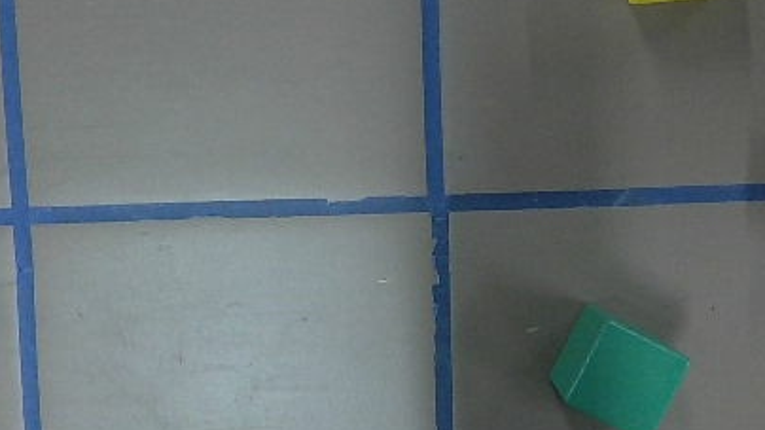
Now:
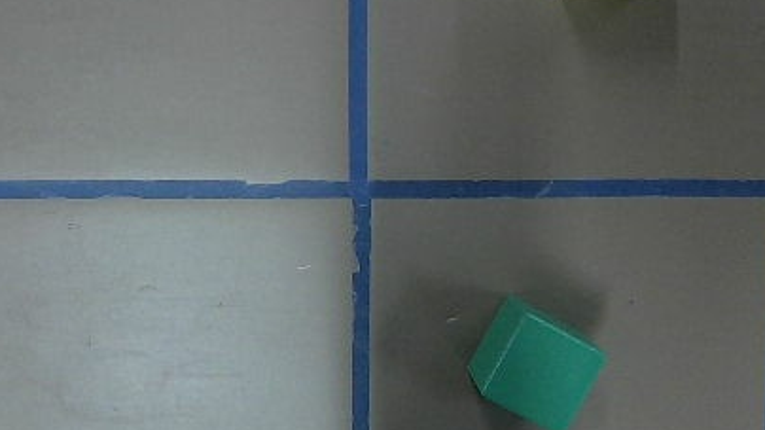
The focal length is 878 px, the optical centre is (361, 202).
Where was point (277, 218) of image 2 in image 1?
[357, 234]
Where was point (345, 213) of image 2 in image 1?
[424, 227]
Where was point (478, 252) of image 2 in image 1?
[556, 262]
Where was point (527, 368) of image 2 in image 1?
[610, 375]
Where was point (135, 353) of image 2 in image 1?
[224, 367]
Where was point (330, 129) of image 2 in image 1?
[406, 146]
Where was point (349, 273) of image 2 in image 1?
[429, 286]
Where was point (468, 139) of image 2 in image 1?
[543, 151]
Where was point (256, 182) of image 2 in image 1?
[336, 200]
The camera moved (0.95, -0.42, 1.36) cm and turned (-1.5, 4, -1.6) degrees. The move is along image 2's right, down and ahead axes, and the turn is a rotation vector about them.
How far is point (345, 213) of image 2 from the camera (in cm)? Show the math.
In image 1: (424, 227)
Lens distortion: small
With the camera's turn undone = (424, 227) rotated by (1.5, -4, 1.6) degrees = (362, 205)
Parallax in x = 362 - 345 = 17 px
Pixels from centre = 362 - 361 = 1 px
Depth = (focal length · move right - pixels from centre · move ahead) / parallax = (878 · 0.95 - 1 · 1.36) / 17 = (834.1 - 1.36) / 17 = 832.74 / 17 = 49.0 cm
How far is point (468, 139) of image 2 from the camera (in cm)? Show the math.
In image 1: (543, 151)
Lens distortion: small
With the camera's turn undone = (543, 151) rotated by (1.5, -4, 1.6) degrees = (482, 133)
Parallax in x = 482 - 468 = 14 px
Pixels from centre = 482 - 361 = 121 px
Depth = (focal length · move right - pixels from centre · move ahead) / parallax = (878 · 0.95 - 121 · 1.36) / 14 = (834.1 - 164.56) / 14 = 669.54 / 14 = 47.8 cm
